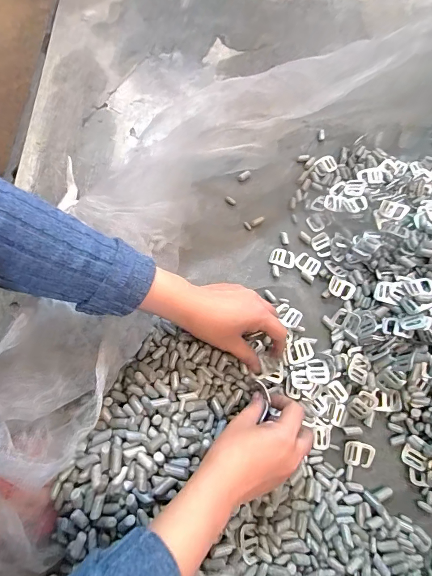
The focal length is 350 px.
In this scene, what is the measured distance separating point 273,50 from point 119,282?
21.31 inches

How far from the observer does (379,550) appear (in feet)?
1.18

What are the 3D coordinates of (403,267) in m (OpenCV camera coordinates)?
(0.232, -0.026, 0.432)

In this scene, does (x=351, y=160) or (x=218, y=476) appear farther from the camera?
(x=351, y=160)

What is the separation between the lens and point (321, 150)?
0.54 m

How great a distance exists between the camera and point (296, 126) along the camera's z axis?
0.55 m

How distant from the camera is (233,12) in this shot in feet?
2.02

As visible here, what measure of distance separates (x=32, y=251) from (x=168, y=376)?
0.597 feet

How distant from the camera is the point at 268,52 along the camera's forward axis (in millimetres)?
603

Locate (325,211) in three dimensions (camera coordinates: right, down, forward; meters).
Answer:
(0.157, -0.109, 0.497)

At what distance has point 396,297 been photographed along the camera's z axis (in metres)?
0.41

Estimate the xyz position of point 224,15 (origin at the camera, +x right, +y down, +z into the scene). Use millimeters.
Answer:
(15, -479, 614)

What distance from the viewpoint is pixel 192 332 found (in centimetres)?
34.1

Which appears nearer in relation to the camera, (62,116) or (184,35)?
(62,116)

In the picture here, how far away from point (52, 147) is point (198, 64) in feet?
0.91

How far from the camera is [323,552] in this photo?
1.159 feet

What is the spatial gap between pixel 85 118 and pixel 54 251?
358mm

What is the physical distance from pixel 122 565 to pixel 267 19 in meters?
0.77

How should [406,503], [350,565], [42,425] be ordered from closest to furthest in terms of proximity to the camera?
[42,425]
[350,565]
[406,503]

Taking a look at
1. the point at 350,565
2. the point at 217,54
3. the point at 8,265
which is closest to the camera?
the point at 8,265

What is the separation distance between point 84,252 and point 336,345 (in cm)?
30.6

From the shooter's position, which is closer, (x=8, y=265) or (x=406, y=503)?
(x=8, y=265)

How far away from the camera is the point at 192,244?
18.98 inches
